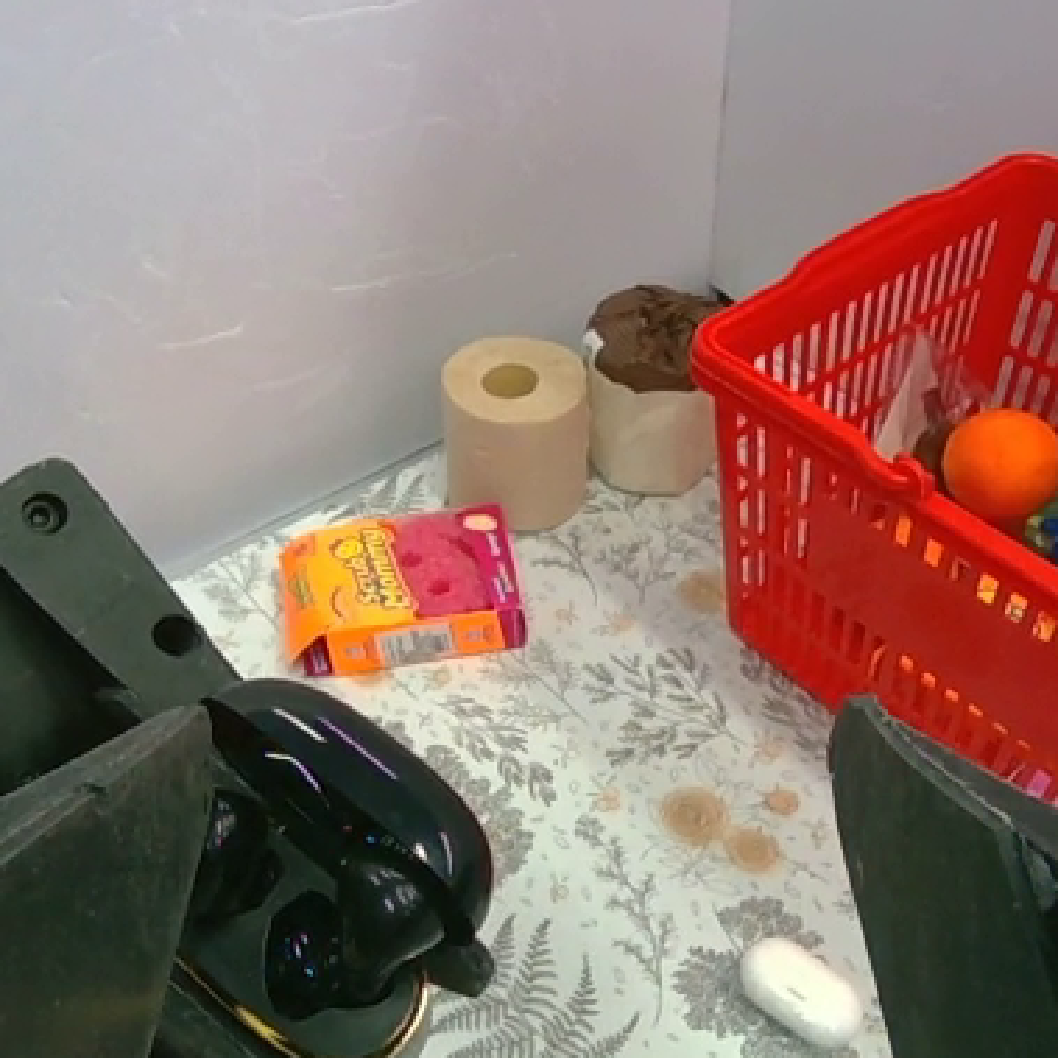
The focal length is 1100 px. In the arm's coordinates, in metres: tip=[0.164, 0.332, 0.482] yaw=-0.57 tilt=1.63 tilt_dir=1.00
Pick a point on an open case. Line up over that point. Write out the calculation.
Open case: at (350, 799)
Where the gripper would land: below the picture
Offset right in the picture ≈ -0.023 m
Offset up in the picture ≈ -0.007 m (measured parallel to the ground, though from here the point appears above the landing spot)
Picture right, in the arm's axes = (cos(yaw), sin(yaw)) = (cos(-0.57), sin(-0.57)) = (0.842, -0.540)
Picture up, in the arm's axes = (-sin(yaw), cos(yaw)) = (0.540, 0.842)
Move = offset right × picture right + offset up × picture up = -0.023 × (0.842, -0.540) + (-0.007) × (0.540, 0.842) = (-0.023, 0.007) m
New position = tip + move = (0.164, 0.332) + (-0.023, 0.007) = (0.141, 0.339) m
Distance to move = √((-0.023)² + 0.007²) = 0.024 m
Lined up before the move (within 0.02 m)? 0.024 ≥ 0.02, so no
